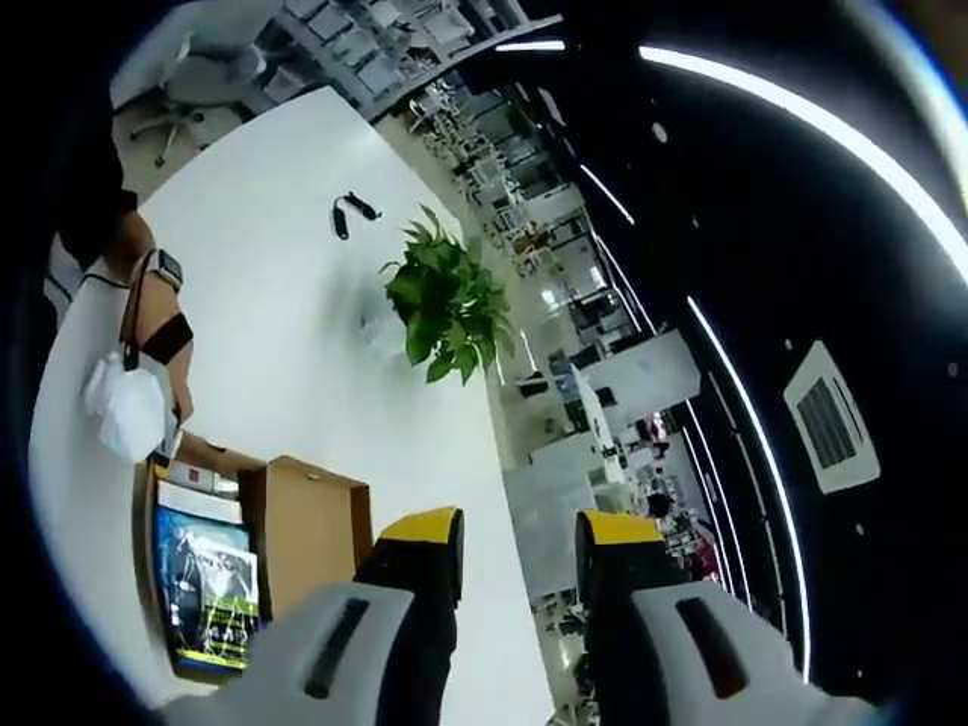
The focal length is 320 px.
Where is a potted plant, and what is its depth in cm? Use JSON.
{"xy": [446, 303], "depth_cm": 60.8}
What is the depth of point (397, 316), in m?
0.65
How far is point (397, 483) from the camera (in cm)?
61.0
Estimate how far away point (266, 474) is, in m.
0.30
